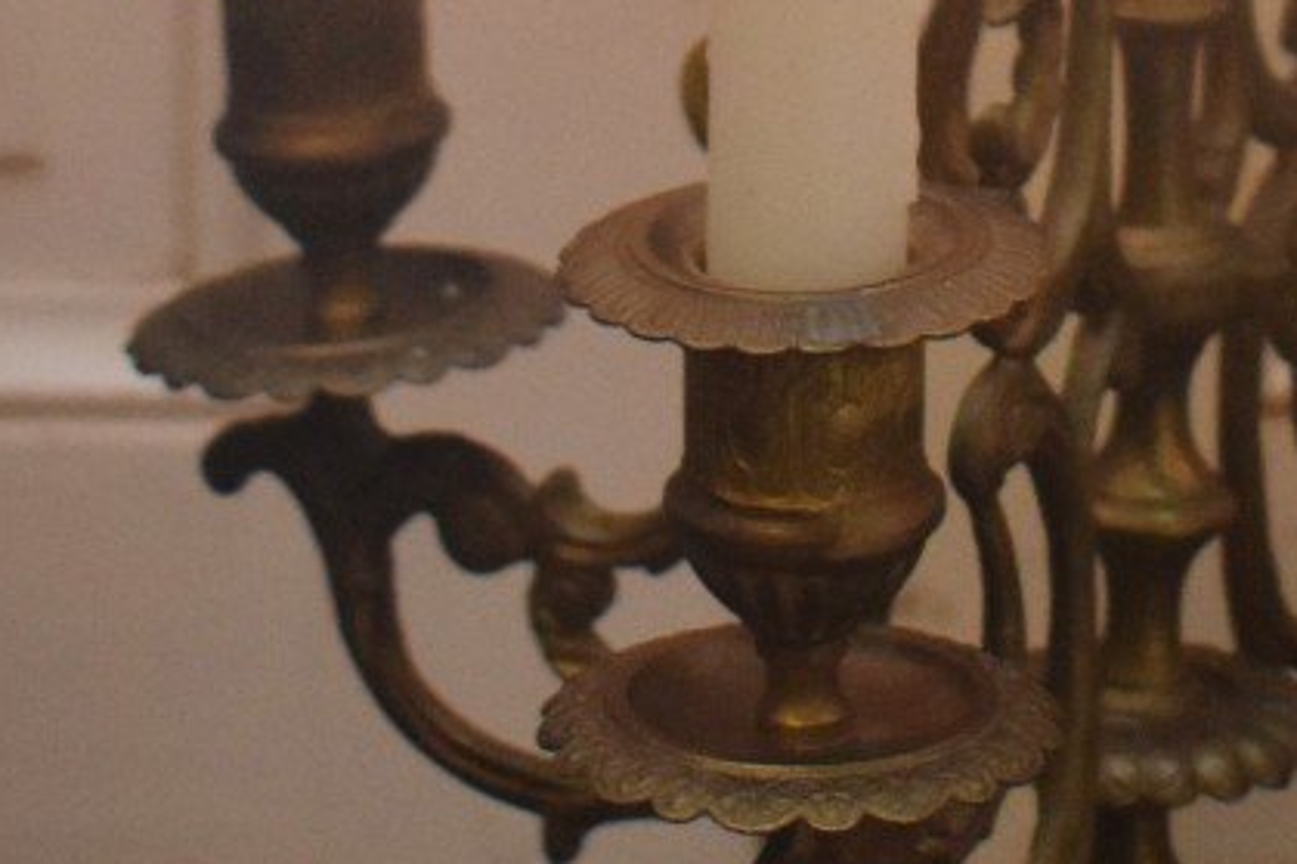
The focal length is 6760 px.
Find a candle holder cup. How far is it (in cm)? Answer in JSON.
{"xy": [800, 534], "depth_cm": 69.7}
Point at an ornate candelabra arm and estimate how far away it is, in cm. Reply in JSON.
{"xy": [855, 679], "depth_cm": 73.6}
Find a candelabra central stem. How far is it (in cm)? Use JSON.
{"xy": [1153, 534], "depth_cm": 81.6}
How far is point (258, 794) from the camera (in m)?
0.97
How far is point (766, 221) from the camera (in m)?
0.70
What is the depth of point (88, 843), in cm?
97.3
